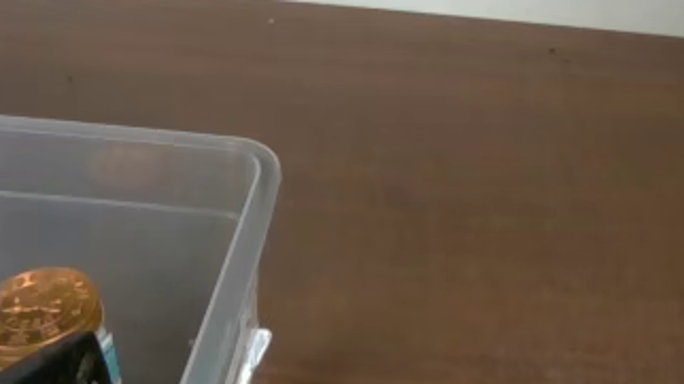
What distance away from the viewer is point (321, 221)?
38.6 centimetres

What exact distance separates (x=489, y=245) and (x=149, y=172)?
7.23 inches

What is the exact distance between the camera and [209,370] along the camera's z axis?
19.0cm

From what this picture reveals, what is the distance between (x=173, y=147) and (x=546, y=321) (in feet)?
0.624

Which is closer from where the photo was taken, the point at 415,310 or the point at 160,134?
the point at 160,134

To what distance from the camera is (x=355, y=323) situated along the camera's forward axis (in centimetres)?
32.9

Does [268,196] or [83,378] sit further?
[268,196]

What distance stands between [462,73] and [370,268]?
223 millimetres

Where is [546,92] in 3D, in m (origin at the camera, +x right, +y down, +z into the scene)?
(0.155, -0.075, 0.502)

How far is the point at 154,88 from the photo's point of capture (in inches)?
19.35

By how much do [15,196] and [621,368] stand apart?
0.266m

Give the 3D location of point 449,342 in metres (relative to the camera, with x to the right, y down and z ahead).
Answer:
(0.050, 0.069, 0.321)

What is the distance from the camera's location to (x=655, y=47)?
570mm

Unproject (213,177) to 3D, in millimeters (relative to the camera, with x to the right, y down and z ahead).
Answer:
(-47, -6, 271)

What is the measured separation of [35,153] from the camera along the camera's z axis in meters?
0.278

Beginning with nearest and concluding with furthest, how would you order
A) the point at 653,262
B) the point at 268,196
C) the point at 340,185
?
the point at 268,196 < the point at 653,262 < the point at 340,185

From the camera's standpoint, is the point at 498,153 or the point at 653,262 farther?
the point at 498,153

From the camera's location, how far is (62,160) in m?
0.277

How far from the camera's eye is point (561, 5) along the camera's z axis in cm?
58.4

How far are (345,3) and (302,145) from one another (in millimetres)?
221

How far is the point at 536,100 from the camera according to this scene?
494 mm

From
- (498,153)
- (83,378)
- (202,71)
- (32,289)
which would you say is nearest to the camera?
(83,378)

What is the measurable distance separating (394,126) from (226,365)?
0.922 ft
